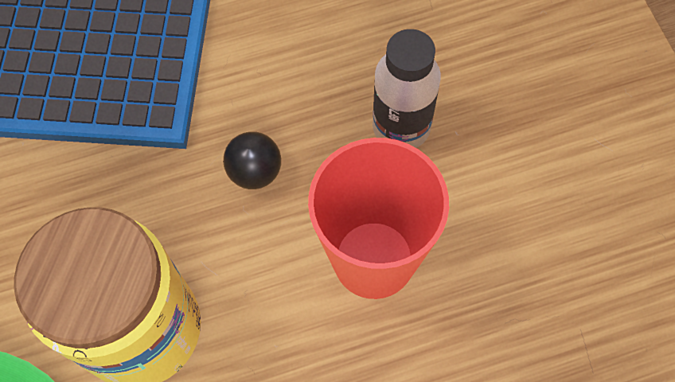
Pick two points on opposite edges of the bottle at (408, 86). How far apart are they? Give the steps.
Physical span ~ 4.1 cm
Opposite edges: (375, 80), (437, 92)
Span in pixels = sqrt((437 - 375)**2 + (92 - 80)**2) = 63 px
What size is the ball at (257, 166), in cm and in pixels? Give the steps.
Physical span ~ 3.9 cm
Opposite edges: (231, 140), (272, 181)
Span in pixels = sqrt((272 - 231)**2 + (181 - 140)**2) = 58 px
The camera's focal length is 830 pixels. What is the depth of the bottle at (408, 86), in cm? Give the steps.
Depth = focal length * physical span / span in pixels = 830 * 4.1 / 63 = 54.0 cm
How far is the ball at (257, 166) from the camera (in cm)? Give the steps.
Depth = focal length * physical span / span in pixels = 830 * 3.9 / 58 = 55.8 cm
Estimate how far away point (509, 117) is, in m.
0.604
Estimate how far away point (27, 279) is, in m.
0.432
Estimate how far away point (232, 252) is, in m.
0.568
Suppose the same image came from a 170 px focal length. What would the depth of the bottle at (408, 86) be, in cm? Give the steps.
Depth = focal length * physical span / span in pixels = 170 * 4.1 / 63 = 11.1 cm
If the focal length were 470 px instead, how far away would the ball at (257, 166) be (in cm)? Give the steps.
Depth = focal length * physical span / span in pixels = 470 * 3.9 / 58 = 31.6 cm
